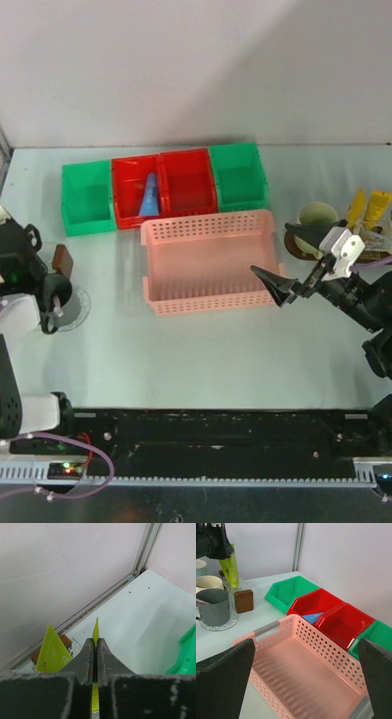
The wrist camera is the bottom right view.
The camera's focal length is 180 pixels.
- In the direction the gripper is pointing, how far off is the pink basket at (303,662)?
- 145 millimeters from the fingertips.
